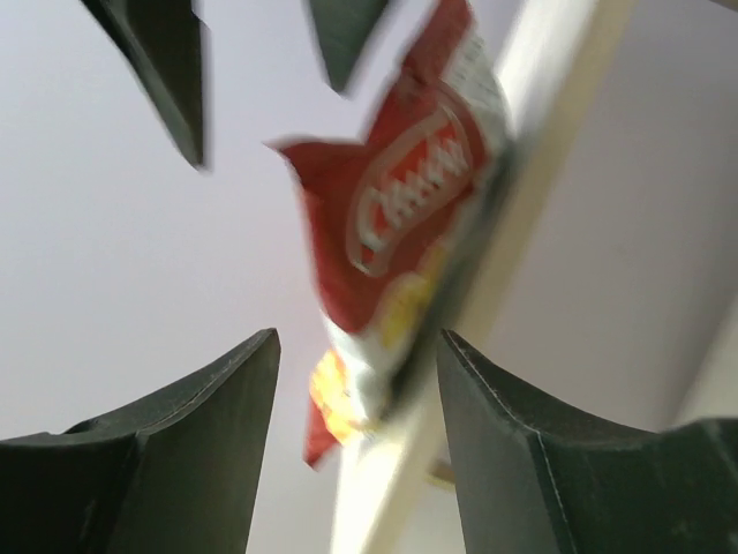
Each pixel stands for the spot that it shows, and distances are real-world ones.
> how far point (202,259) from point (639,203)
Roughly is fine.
40 cm
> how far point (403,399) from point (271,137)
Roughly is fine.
28 cm
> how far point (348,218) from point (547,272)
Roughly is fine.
31 cm
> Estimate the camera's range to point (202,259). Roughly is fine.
40 cm
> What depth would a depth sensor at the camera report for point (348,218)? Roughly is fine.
16 cm
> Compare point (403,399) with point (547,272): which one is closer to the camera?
point (403,399)
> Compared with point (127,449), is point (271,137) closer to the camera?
no
